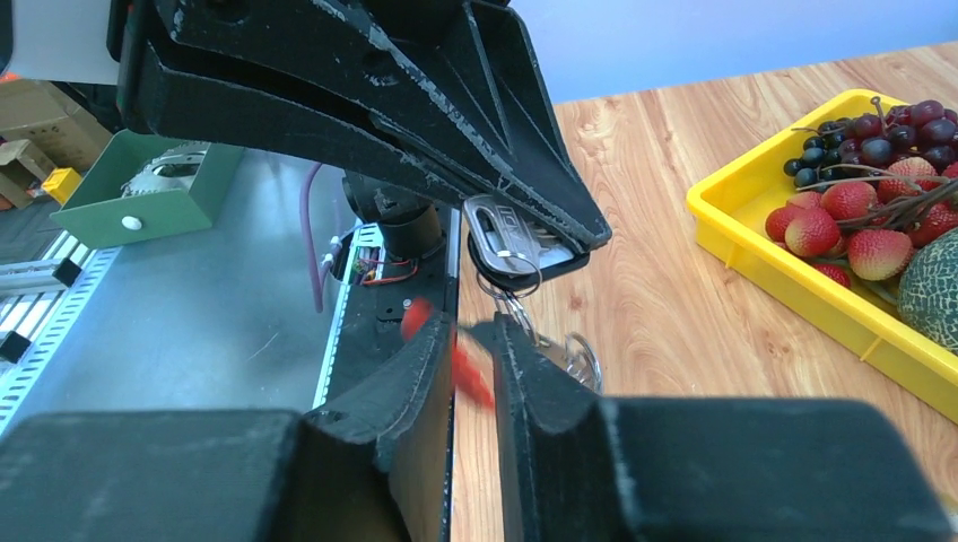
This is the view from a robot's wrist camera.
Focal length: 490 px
the yellow tray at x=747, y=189 left-right relation to gripper: right
range to the yellow tray: 480 millimetres
